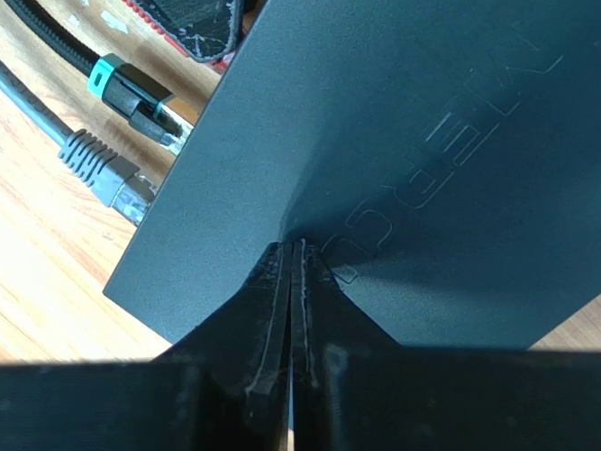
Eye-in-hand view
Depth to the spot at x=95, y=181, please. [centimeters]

It's 17.9 cm away.

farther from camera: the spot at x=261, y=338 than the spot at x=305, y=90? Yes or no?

No.

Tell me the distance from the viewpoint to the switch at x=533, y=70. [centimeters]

The camera is 11.5 cm from the switch at x=533, y=70.

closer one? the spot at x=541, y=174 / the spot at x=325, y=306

The spot at x=325, y=306 is in front.

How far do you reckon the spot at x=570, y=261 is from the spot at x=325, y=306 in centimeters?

Looks like 6.5 cm.

